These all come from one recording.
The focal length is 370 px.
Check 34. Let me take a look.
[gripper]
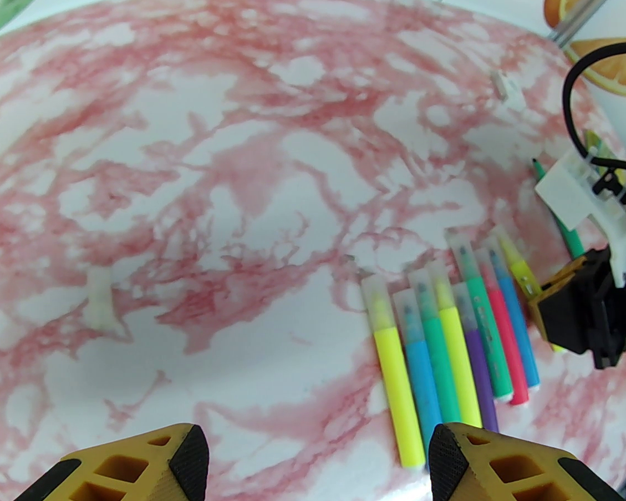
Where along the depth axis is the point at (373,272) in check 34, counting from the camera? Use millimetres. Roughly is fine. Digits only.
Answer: 254
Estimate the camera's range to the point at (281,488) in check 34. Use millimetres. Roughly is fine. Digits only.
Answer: 190
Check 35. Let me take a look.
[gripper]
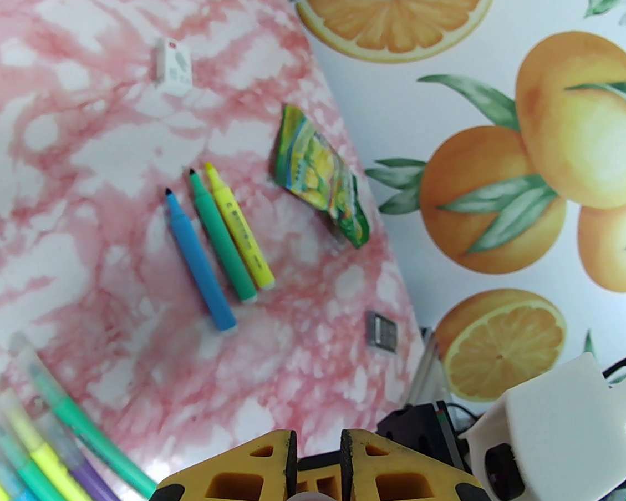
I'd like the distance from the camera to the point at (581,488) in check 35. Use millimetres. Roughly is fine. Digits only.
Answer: 54
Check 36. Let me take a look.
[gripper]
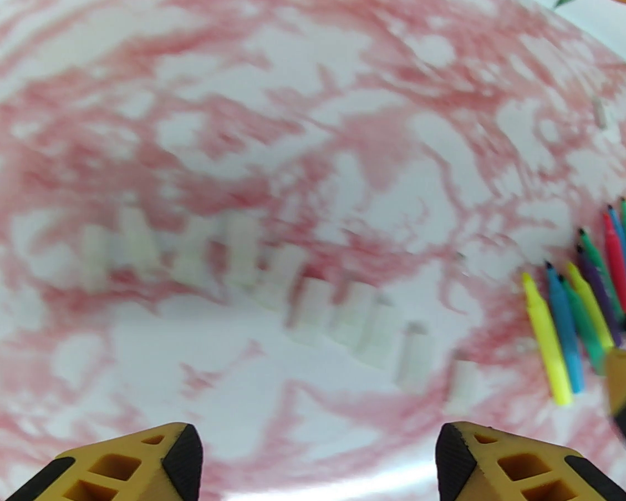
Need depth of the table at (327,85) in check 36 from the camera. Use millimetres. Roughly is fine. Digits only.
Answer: 237
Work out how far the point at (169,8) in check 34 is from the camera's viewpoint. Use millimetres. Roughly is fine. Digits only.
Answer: 302
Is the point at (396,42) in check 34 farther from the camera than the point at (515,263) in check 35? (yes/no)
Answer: No.
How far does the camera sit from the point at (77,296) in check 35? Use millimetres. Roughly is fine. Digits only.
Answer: 195
